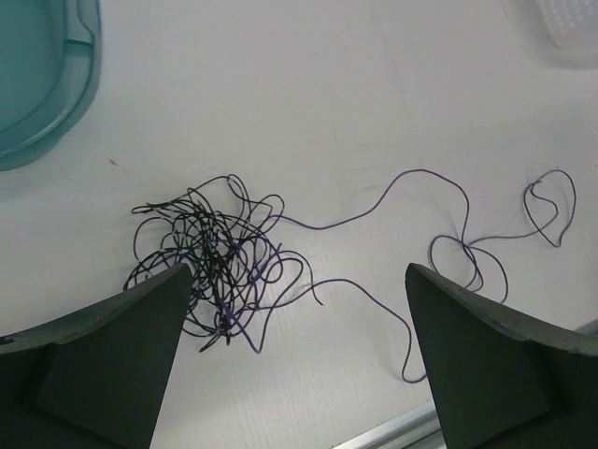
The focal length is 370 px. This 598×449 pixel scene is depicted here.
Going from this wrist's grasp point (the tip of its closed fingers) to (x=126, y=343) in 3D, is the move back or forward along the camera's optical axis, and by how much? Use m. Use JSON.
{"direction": "back", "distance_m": 0.052}

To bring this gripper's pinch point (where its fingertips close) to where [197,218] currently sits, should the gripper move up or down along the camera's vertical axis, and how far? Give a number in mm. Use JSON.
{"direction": "up", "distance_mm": 32}

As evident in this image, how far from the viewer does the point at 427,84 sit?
0.41 meters

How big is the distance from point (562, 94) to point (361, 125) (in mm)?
327

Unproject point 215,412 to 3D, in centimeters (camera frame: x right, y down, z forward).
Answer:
(-5.7, 13.6, 28.4)

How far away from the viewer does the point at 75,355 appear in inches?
3.00

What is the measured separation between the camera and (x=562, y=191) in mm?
446

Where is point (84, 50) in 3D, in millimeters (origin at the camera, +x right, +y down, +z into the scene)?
(-126, -117, 225)

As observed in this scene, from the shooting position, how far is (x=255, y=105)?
0.34 meters

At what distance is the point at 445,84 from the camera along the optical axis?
0.42 m

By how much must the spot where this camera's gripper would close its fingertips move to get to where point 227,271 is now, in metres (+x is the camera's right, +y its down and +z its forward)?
(-0.049, 0.012, 0.154)

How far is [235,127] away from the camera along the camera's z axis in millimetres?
331

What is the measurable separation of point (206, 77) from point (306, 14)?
135 mm

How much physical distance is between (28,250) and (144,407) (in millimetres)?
219

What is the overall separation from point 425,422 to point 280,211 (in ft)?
0.78

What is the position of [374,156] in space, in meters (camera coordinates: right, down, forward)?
(0.087, -0.082, 0.371)

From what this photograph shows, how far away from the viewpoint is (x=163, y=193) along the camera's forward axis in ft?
0.99

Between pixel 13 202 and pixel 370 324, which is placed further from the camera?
pixel 370 324

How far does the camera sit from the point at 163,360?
0.402 ft

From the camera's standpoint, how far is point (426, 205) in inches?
14.93

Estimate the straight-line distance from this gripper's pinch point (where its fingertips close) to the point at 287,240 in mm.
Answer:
177

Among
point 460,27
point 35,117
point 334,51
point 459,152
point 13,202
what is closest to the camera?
point 35,117

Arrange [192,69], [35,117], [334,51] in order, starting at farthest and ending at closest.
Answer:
[334,51]
[192,69]
[35,117]

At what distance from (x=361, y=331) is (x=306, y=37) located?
0.978 feet

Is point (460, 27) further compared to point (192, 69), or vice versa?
point (460, 27)

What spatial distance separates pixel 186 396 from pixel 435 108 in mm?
385

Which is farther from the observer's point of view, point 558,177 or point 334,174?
point 558,177
